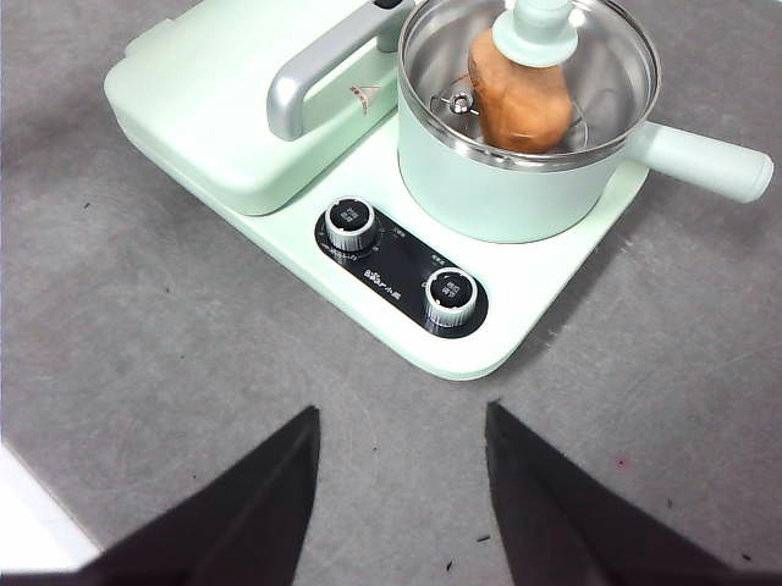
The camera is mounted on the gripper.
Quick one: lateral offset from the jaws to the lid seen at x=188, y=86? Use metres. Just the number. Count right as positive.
-0.151
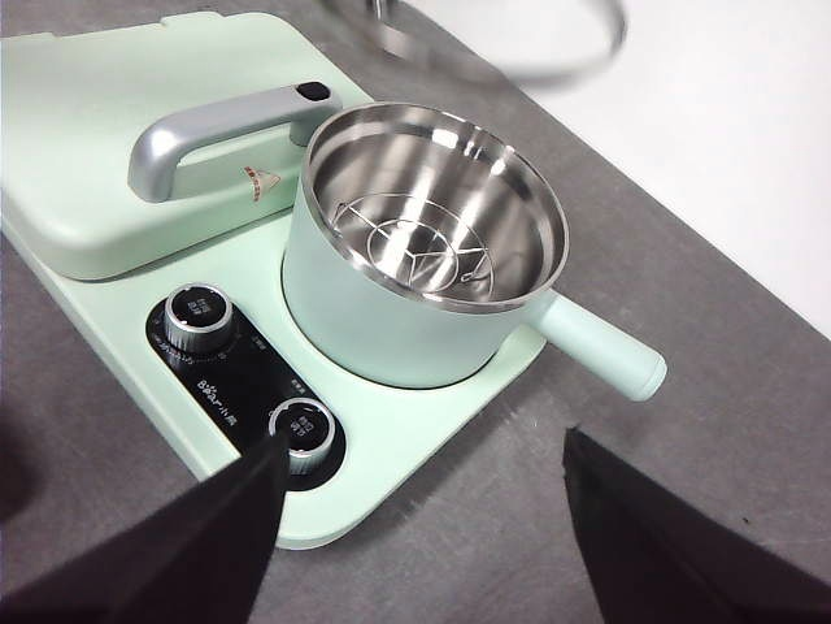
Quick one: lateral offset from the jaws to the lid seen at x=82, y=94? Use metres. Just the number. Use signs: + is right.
-0.207
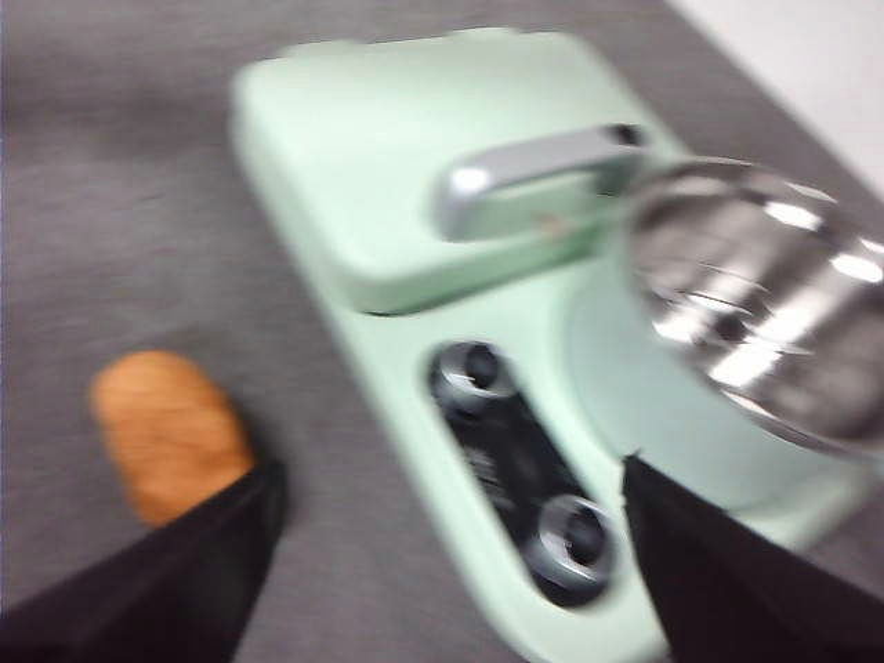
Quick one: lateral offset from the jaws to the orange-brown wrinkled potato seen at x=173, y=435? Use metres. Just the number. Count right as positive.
-0.125
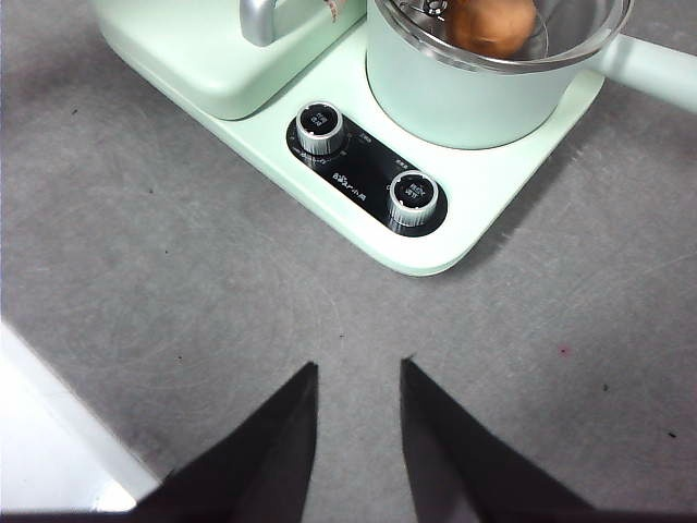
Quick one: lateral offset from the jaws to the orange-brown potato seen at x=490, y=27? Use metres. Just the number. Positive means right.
0.084
